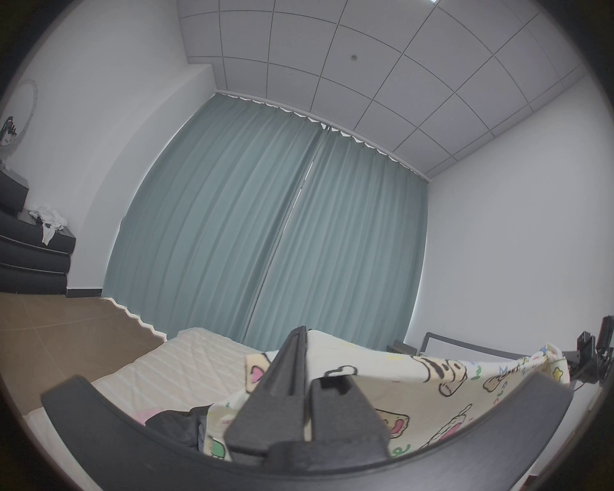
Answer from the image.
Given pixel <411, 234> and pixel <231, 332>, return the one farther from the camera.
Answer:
Pixel <411, 234>.
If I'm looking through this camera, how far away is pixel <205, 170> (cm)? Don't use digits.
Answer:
One hundred forty-two centimetres.
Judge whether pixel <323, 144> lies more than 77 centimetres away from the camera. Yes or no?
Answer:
Yes.
